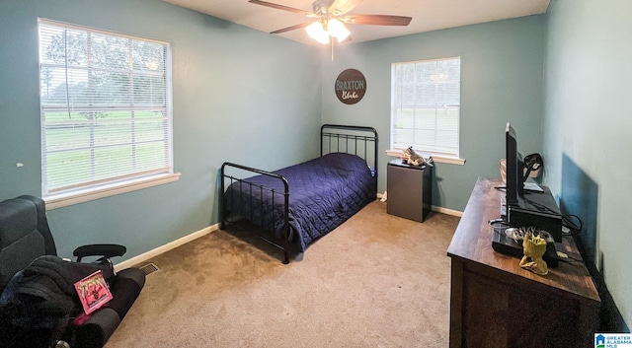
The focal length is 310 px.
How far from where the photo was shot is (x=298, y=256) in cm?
293

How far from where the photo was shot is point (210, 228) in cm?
351

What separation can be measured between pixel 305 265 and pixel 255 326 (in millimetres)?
843

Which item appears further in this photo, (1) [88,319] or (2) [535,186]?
(2) [535,186]

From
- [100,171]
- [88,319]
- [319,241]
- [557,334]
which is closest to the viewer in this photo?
[557,334]

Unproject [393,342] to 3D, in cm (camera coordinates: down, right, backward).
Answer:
(102, 47, -186)

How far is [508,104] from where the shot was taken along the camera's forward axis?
11.3 feet

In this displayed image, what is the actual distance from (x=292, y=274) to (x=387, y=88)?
2911 millimetres

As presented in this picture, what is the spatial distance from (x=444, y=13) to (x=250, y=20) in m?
2.06

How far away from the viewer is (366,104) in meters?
4.53

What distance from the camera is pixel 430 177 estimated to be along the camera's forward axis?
3.99 meters

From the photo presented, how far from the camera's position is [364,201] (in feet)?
13.9

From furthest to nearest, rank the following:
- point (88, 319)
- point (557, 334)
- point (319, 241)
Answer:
point (319, 241) → point (88, 319) → point (557, 334)

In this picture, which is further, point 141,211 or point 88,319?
point 141,211

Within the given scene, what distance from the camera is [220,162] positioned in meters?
3.53

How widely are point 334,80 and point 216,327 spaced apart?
12.7ft

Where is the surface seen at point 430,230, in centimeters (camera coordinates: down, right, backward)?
(65, 131, -353)

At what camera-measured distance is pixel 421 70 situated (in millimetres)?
4055

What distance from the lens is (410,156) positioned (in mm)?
3869

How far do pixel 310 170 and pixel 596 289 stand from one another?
10.6 feet

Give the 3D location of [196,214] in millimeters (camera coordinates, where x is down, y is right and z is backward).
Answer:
(440, -1304, -3340)

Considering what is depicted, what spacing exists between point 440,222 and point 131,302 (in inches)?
128

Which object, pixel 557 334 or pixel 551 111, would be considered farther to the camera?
pixel 551 111
